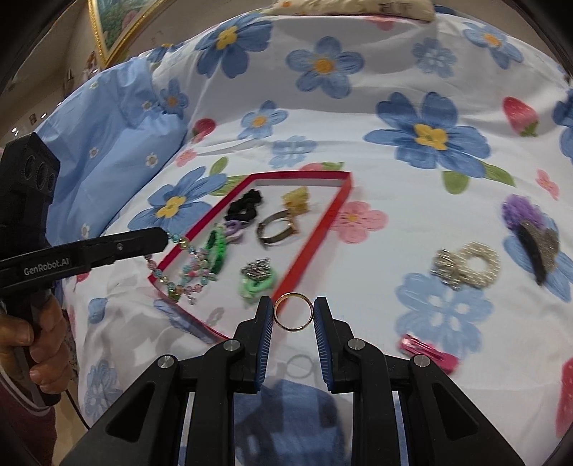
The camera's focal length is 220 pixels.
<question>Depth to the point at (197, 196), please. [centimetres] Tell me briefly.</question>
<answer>44.6 cm, roughly.</answer>
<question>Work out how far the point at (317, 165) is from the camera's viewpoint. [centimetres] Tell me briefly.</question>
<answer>Close to 39.1 cm.</answer>
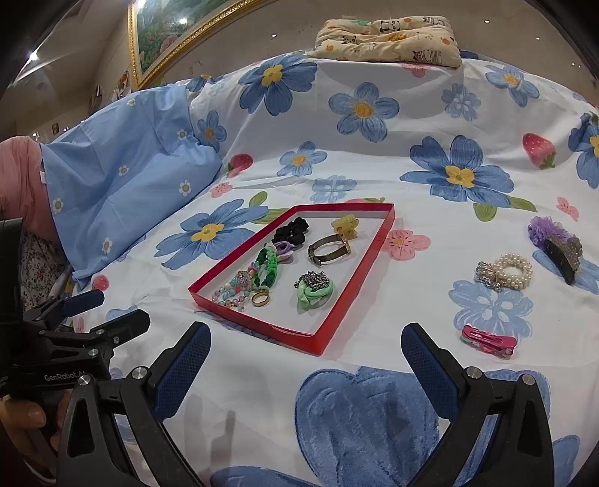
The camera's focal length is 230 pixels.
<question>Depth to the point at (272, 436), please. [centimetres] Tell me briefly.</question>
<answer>12.2 cm, roughly.</answer>
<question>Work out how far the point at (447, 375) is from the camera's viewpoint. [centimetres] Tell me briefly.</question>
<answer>Close to 6.3 cm.</answer>
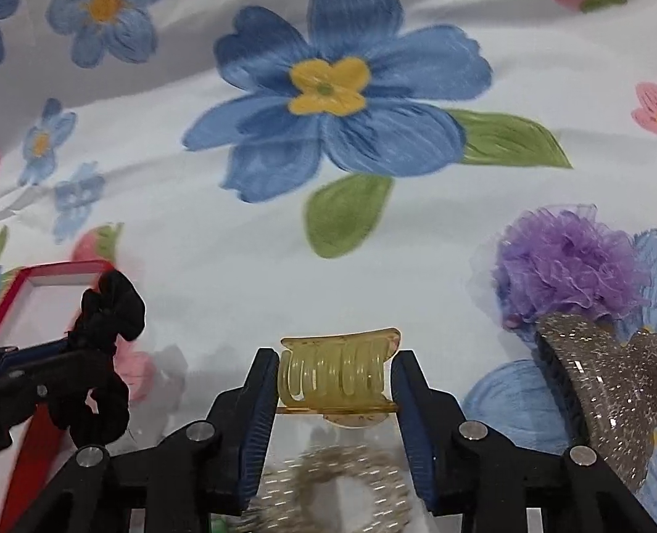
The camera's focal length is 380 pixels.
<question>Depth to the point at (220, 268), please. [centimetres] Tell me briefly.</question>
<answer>23.8 cm, roughly.</answer>
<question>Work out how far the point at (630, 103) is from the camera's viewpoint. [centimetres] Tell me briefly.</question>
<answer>Close to 22.2 cm.</answer>
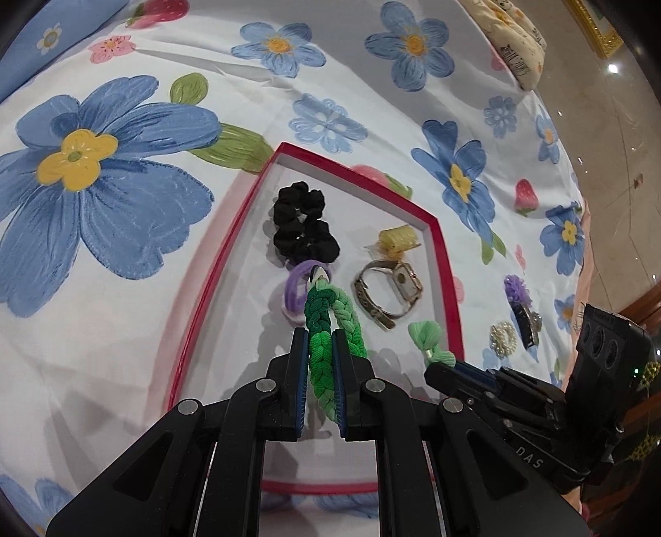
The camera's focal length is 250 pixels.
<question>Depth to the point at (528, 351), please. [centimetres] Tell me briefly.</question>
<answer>34.3 cm, roughly.</answer>
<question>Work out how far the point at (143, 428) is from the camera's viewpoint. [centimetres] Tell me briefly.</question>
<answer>Close to 9.5 cm.</answer>
